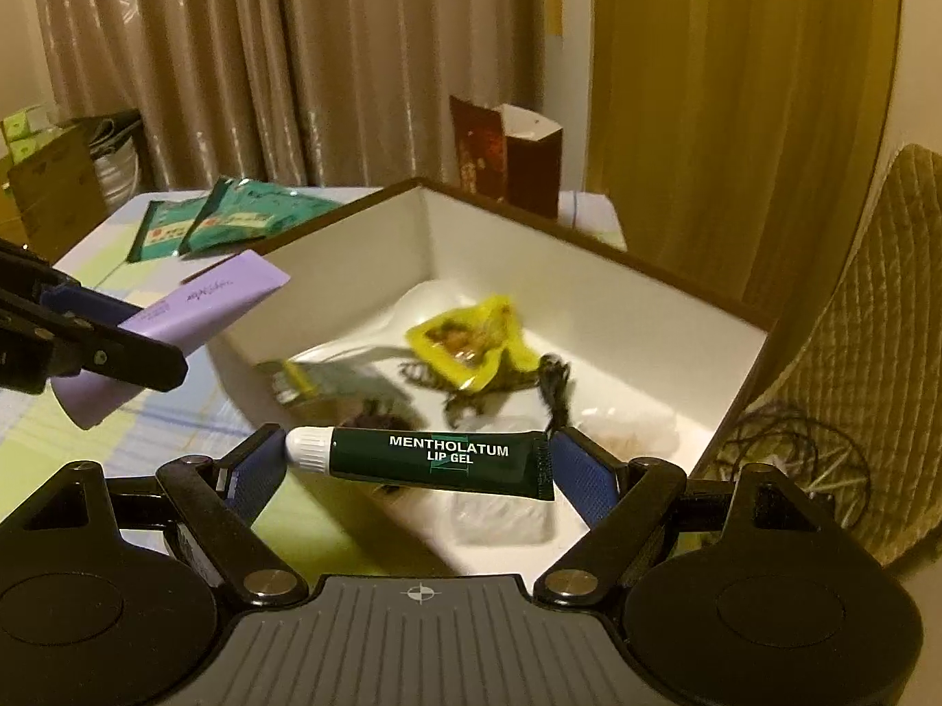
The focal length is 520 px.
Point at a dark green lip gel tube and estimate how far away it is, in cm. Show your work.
Location: (442, 460)
Edge pixels: (418, 486), (423, 430)
Size in the image = sqrt((423 - 418)^2 + (486 - 430)^2) = 56 px
Actual size: about 1.6 cm
Distance = focal length * actual size / size in the image = 520 * 1.6 / 56 = 14.9 cm
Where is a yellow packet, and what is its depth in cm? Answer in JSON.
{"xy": [464, 343], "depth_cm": 38.6}
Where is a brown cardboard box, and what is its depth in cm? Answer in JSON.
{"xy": [42, 203], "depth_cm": 102.8}
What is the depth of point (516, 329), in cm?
42.0
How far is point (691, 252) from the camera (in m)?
0.62
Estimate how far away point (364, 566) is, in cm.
28.9
